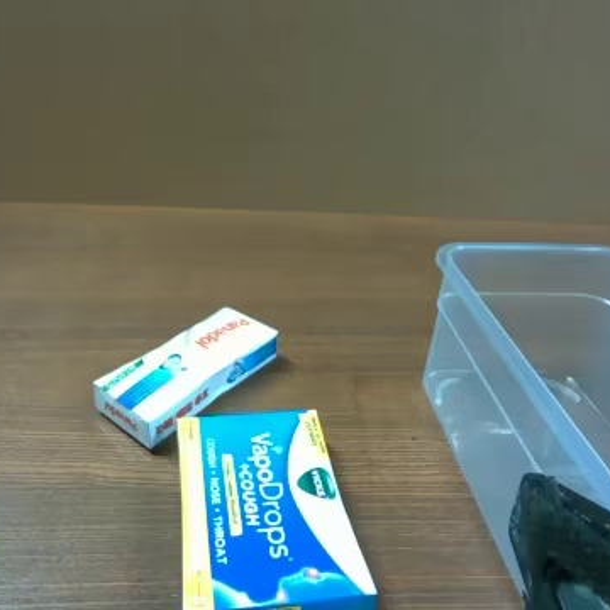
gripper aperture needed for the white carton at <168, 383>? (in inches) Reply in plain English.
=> To grasp the white carton at <168, 383>, the gripper must open about 1.8 in.
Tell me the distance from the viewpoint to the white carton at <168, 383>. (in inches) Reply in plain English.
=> The range from the camera to the white carton at <168, 383> is 12.9 in.
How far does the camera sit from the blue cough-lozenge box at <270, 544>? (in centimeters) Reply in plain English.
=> The blue cough-lozenge box at <270, 544> lies at roughly 24.1 cm from the camera.
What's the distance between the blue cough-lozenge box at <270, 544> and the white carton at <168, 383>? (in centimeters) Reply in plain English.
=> The 3D distance between the blue cough-lozenge box at <270, 544> and the white carton at <168, 383> comes to 12.0 cm.
